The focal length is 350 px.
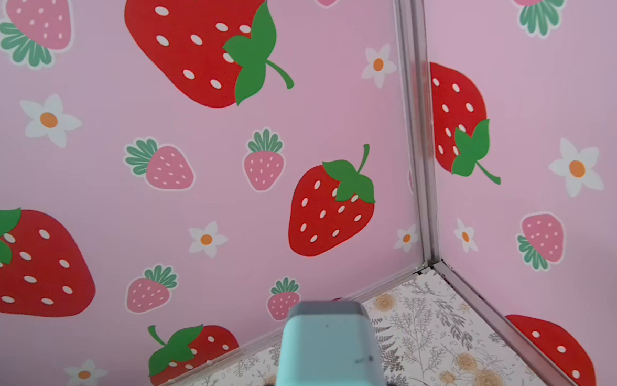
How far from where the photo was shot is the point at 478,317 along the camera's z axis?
0.572 meters

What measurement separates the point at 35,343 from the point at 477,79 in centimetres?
77.5

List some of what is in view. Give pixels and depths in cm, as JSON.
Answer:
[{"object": "plug", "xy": [327, 378], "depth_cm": 7.6}]

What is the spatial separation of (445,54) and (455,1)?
2.70 inches

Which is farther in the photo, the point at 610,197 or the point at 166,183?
the point at 166,183

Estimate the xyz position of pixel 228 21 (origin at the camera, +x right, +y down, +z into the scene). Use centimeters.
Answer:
(-10.7, -21.8, 49.8)

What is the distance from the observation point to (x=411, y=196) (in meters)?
0.694

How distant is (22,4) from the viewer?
437 millimetres

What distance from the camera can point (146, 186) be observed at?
0.548 meters

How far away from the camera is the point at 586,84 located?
1.100ft

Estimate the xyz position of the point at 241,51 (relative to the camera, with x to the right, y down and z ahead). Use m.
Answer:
(-0.092, -0.188, 0.516)

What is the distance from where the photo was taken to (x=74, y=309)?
587 millimetres

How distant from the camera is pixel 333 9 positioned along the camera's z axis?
52.8 cm

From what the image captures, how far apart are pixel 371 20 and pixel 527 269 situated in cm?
42.2

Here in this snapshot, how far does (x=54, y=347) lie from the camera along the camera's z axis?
60.2cm

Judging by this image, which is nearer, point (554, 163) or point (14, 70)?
point (554, 163)

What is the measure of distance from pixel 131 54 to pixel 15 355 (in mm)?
489

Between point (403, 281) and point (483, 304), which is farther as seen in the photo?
point (403, 281)
